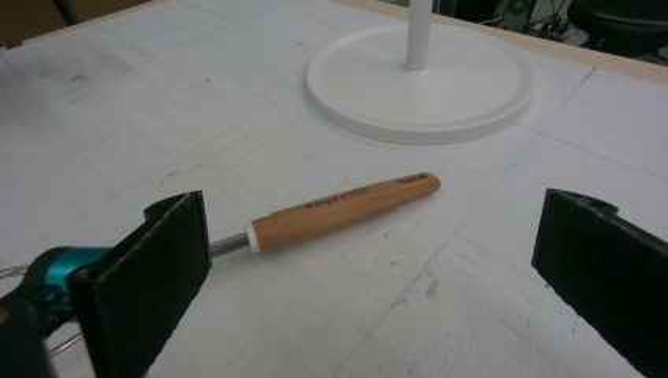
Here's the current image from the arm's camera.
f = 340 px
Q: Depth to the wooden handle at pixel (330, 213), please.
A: about 19.1 centimetres
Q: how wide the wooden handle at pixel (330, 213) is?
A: about 1.8 centimetres
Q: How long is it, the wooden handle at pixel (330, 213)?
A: about 11.8 centimetres
